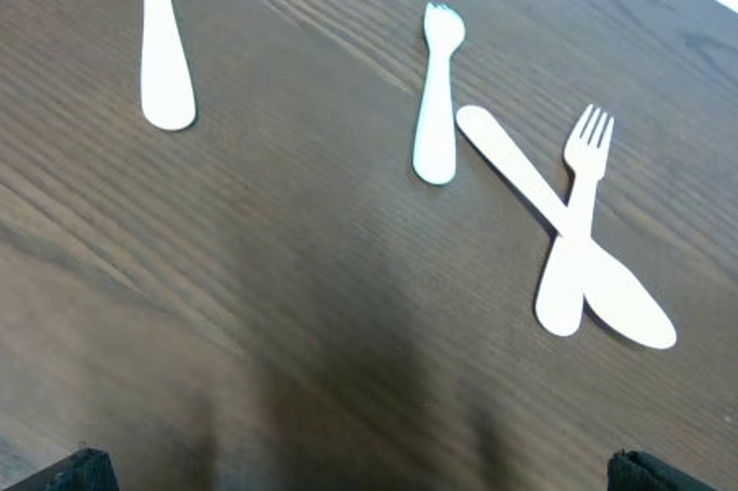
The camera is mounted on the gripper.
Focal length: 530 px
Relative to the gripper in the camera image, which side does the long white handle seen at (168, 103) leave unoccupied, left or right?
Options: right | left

right

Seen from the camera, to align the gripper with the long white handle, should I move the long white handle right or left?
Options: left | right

right

